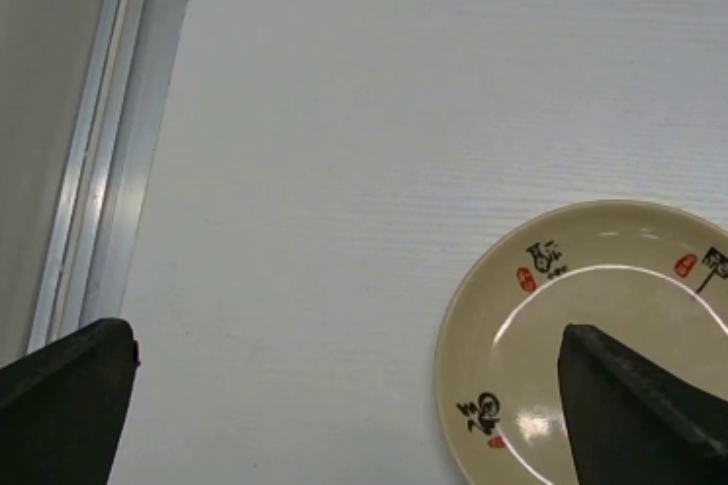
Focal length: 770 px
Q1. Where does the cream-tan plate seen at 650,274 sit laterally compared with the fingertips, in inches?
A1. Approximately 5.0 inches right.

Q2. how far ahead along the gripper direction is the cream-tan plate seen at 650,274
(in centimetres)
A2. Something like 12.3 centimetres.

